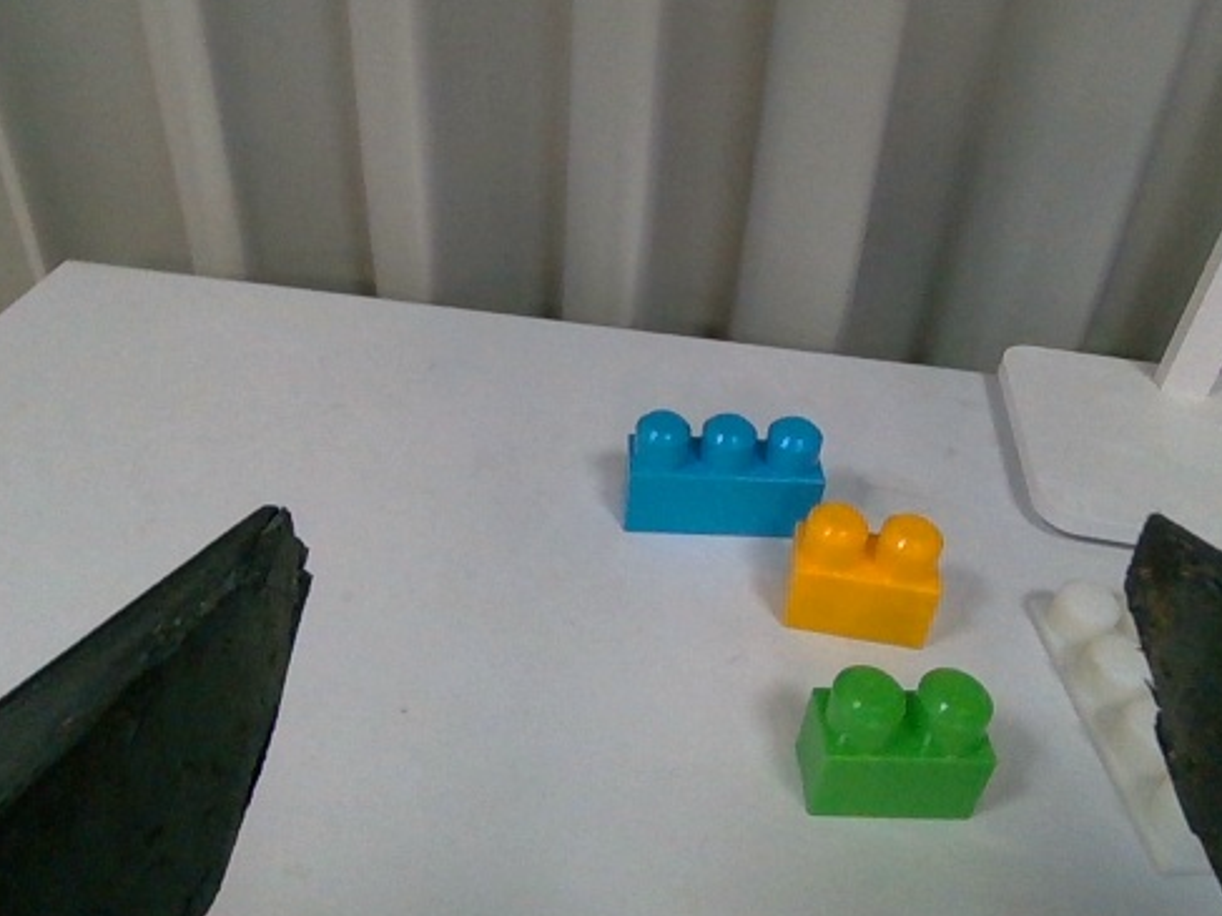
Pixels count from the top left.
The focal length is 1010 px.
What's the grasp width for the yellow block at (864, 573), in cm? approximately 6.6 centimetres
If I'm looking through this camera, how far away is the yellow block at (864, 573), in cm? approximately 43.9 centimetres
